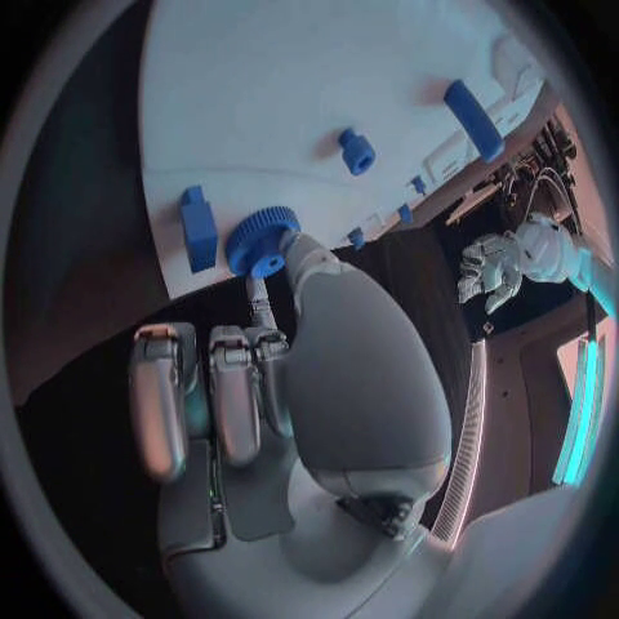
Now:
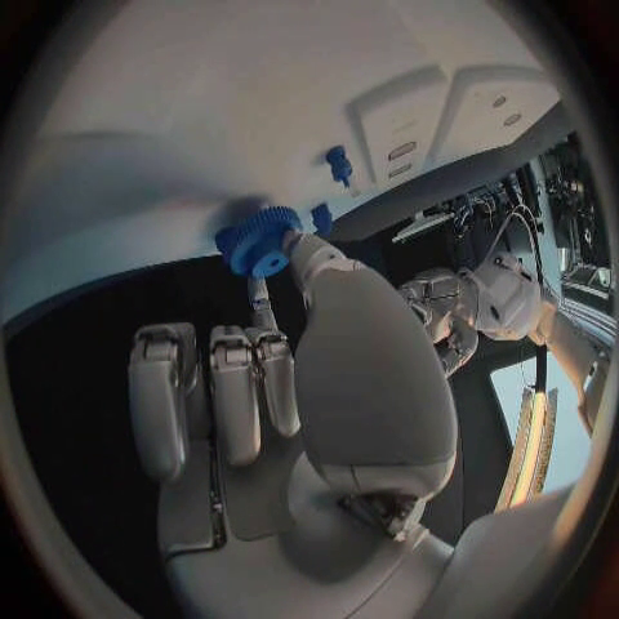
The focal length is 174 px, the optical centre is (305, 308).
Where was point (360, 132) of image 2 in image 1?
[429, 167]
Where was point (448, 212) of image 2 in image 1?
[495, 182]
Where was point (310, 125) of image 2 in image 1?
[410, 171]
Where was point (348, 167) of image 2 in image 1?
[424, 185]
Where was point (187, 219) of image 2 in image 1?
[345, 221]
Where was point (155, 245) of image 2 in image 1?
[322, 237]
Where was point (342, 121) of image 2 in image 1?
[422, 165]
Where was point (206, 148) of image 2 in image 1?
[373, 186]
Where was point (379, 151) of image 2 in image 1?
[437, 172]
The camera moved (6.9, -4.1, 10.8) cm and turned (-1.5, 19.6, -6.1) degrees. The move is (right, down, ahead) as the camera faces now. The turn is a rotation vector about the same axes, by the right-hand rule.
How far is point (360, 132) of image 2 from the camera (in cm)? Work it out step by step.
Same point in image 1: (429, 167)
Lens distortion: too large to triangulate
Estimated depth ~ 8.0 cm
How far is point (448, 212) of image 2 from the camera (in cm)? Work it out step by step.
Same point in image 1: (495, 182)
Lens distortion: too large to triangulate
Estimated depth ~ 105.5 cm
